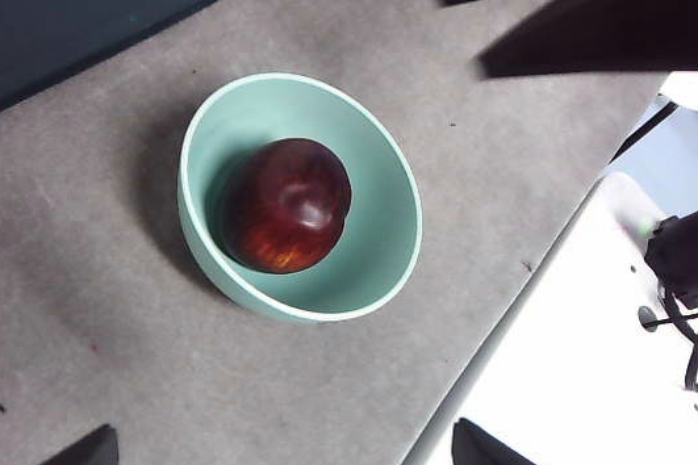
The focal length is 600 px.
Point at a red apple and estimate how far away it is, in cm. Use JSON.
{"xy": [284, 208], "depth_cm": 26.5}
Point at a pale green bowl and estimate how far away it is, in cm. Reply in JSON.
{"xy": [260, 109], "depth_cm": 29.7}
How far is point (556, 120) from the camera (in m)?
0.46
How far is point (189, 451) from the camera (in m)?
0.27
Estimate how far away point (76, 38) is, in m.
0.30
